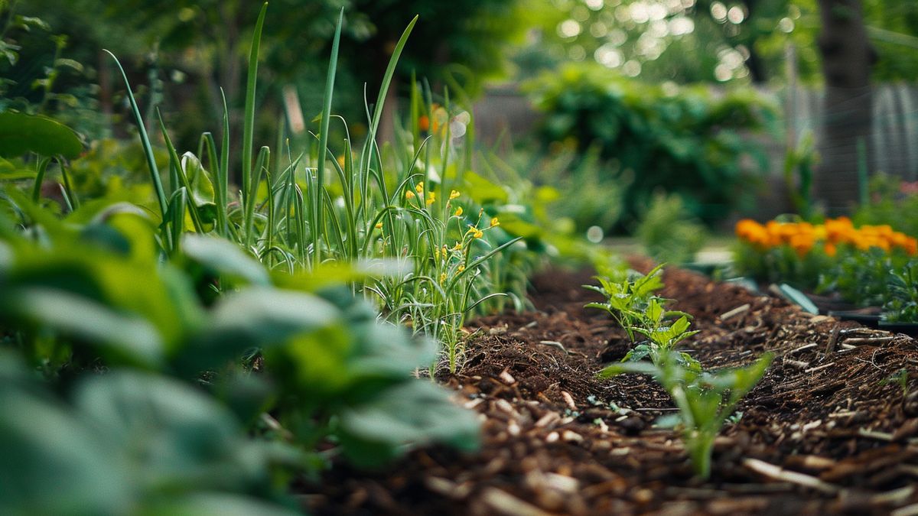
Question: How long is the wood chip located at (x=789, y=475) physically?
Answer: 6.5 centimetres

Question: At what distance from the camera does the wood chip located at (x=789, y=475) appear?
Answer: 50.4 centimetres

